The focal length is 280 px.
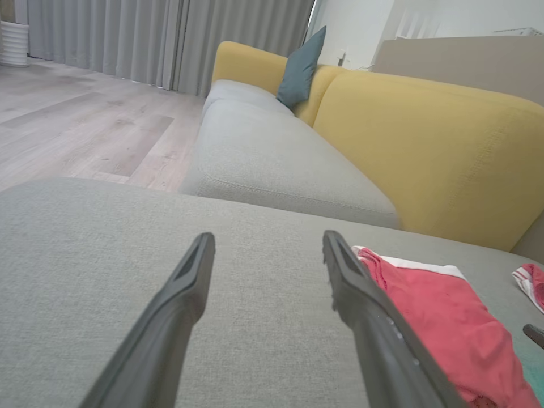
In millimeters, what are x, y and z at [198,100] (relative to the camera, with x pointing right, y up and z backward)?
(-866, 1218, -3273)

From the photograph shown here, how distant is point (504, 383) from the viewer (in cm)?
20.7

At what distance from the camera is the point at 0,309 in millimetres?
193

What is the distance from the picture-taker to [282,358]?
0.216 m

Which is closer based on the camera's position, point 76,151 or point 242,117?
point 242,117

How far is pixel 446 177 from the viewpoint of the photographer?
0.682 meters

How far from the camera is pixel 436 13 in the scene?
1.638 m

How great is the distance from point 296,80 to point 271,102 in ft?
0.691

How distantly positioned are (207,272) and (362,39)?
2.267 m

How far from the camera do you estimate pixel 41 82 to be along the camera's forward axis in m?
2.205

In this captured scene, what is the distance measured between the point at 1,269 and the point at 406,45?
1800mm

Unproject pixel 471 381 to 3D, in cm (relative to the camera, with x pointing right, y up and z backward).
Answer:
(14.9, -13.3, -19.7)

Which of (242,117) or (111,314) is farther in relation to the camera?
(242,117)

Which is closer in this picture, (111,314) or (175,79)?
(111,314)

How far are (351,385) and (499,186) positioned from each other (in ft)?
2.176

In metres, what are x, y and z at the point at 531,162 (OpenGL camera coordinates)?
(0.591, 0.094, -0.623)

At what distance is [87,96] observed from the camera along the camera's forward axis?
2.186 metres

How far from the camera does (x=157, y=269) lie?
0.871 feet

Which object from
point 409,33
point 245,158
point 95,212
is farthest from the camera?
point 409,33

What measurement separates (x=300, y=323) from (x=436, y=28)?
2.052 meters

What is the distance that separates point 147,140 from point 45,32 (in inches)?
104.49

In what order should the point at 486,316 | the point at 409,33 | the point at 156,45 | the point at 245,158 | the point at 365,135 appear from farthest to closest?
the point at 156,45 → the point at 409,33 → the point at 365,135 → the point at 245,158 → the point at 486,316

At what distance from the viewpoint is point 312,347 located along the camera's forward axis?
0.232 m
